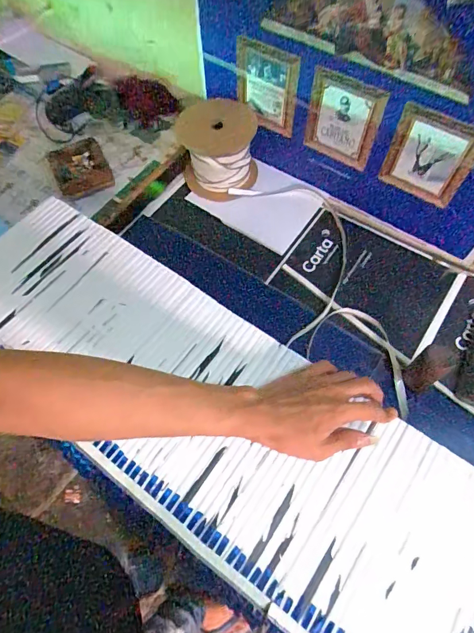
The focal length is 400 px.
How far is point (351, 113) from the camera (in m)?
0.693
